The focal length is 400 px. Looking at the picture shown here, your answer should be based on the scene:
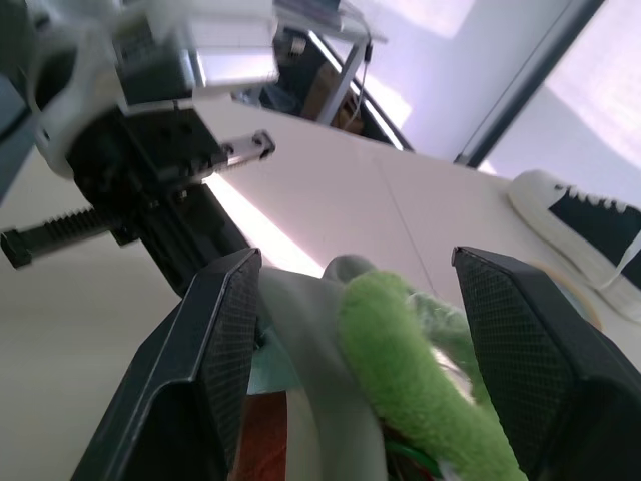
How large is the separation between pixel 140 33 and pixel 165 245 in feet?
0.244

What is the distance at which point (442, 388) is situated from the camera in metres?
0.113

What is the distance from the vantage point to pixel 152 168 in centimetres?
13.8

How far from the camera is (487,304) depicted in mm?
85

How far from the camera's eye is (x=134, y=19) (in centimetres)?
10.5

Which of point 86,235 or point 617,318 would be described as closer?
point 86,235

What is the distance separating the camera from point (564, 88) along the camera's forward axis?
0.980m

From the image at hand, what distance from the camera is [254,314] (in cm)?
10.1

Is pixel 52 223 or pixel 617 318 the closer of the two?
pixel 52 223

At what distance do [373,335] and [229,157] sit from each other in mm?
97

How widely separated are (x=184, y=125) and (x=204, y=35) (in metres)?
0.058

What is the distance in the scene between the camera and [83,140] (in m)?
0.144

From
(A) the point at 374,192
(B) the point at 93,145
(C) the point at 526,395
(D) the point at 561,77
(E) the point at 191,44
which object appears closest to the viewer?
(C) the point at 526,395

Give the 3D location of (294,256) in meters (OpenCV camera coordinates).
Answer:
(-0.021, 0.015, 0.369)

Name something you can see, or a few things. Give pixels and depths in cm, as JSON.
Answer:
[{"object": "keychain", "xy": [402, 381], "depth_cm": 11.2}]

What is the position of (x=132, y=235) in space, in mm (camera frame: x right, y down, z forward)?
(-77, -1, 165)

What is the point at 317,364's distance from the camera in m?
0.121

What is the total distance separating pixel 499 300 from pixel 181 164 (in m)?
0.117
